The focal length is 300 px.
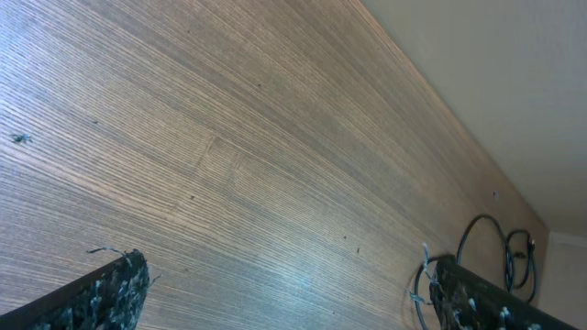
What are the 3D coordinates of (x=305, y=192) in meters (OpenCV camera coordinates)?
(0.014, 0.032, 0.364)

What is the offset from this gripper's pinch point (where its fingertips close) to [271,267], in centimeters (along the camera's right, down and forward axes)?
(-2.4, 8.1, 24.1)

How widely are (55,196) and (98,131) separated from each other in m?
0.060

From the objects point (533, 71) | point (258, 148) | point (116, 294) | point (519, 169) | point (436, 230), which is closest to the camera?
point (116, 294)

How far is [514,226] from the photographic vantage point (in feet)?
2.291

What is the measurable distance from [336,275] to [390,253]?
10.9cm

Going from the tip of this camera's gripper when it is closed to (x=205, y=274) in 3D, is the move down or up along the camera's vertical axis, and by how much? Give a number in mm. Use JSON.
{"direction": "down", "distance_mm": 75}

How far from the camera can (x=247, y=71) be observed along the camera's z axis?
32.2cm

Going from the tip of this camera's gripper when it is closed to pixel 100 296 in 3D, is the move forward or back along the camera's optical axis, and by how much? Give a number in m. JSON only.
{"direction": "back", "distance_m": 0.023}

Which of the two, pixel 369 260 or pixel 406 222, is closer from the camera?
pixel 369 260

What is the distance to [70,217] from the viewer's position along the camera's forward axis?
0.771ft

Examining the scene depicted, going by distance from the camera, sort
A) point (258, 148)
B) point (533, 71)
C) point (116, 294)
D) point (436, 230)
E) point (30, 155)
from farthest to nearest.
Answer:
point (436, 230), point (533, 71), point (258, 148), point (30, 155), point (116, 294)

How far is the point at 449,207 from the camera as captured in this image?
1.783 feet

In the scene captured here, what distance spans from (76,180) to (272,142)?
0.186 metres

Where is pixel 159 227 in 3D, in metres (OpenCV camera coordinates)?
(-0.124, 0.057, 0.272)

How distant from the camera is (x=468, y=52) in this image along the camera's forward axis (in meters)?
0.433

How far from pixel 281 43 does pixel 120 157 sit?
0.695ft

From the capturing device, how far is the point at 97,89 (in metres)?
0.247

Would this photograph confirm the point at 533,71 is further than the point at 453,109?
No

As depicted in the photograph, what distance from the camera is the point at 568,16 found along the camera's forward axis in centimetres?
33.5

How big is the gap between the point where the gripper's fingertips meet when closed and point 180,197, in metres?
0.216

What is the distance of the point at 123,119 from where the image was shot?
25.7 centimetres

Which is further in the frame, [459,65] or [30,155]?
[459,65]

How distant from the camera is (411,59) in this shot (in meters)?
0.484

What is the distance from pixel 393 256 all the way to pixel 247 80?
33.6cm

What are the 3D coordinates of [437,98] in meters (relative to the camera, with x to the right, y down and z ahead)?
(0.256, -0.120, 0.526)

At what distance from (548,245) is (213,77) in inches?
39.13
